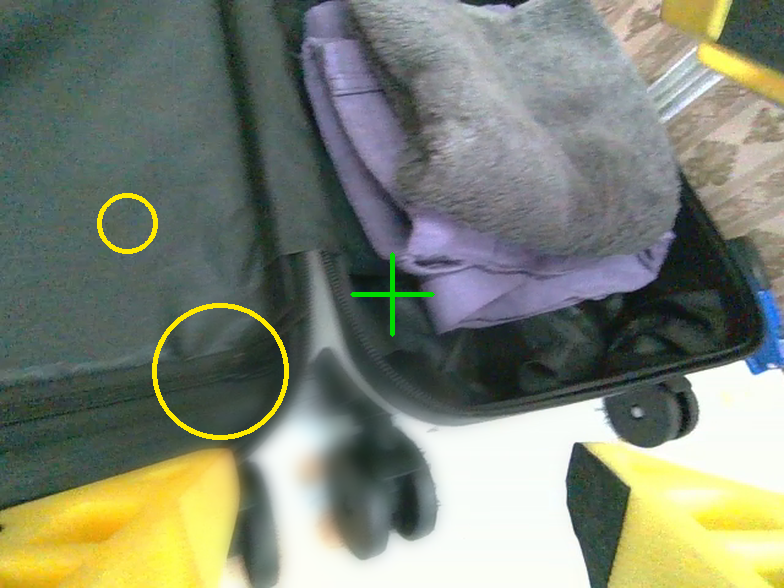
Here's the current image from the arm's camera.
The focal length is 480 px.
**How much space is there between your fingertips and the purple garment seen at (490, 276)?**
8.6 inches

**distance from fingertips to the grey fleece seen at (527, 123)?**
8.5 inches

